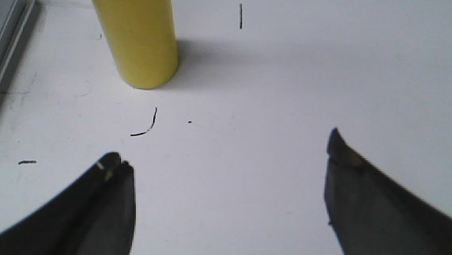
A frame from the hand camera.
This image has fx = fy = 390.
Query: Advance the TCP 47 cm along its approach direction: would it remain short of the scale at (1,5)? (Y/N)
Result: N
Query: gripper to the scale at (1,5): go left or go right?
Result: Should be left.
